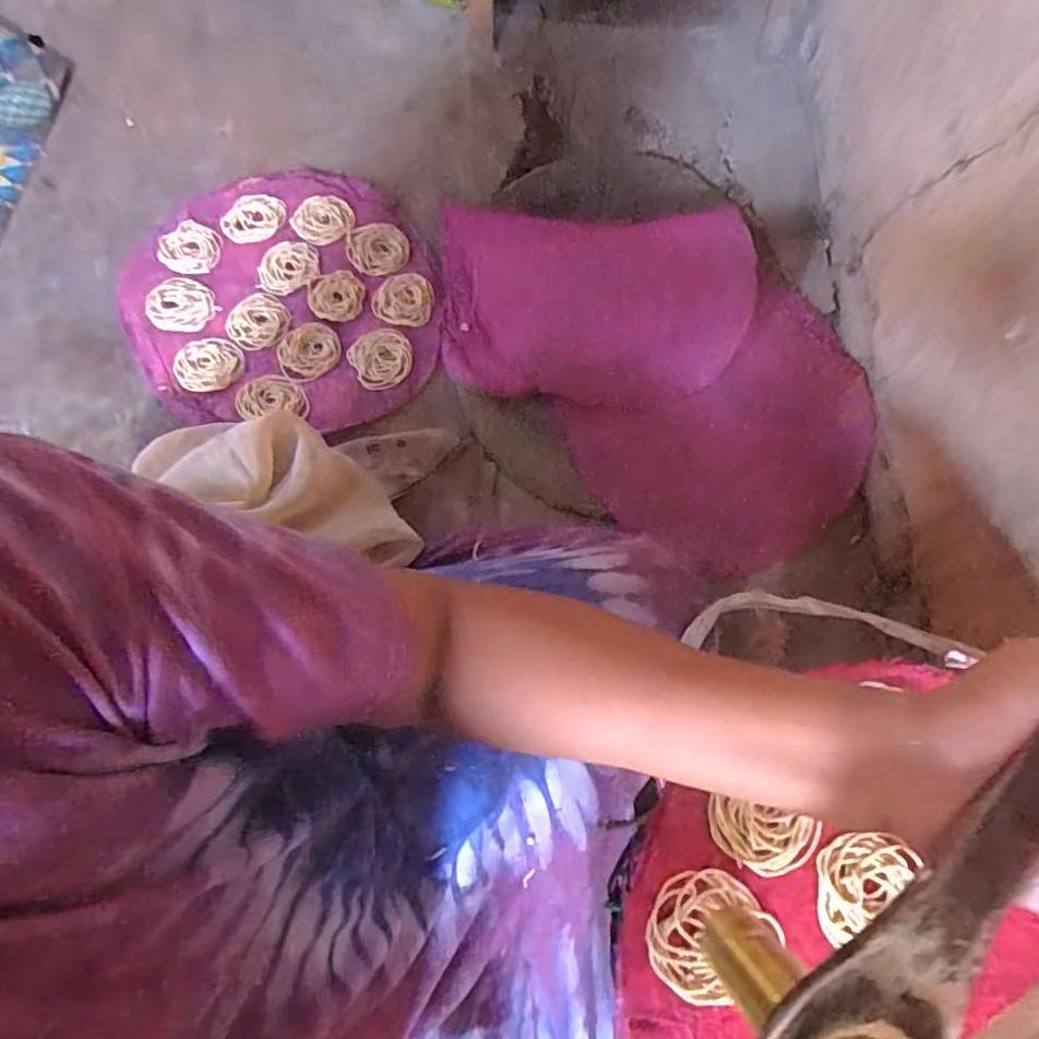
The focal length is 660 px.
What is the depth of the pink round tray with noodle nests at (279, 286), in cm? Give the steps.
Edge pixels: (119, 301), (439, 301)
Actual span: about 36.1 cm
Span in the image = 439 - 119 = 320 px
Distance from the camera = focal length * actual span / span in the image = 660 * 36.1 / 320 = 74.5 cm
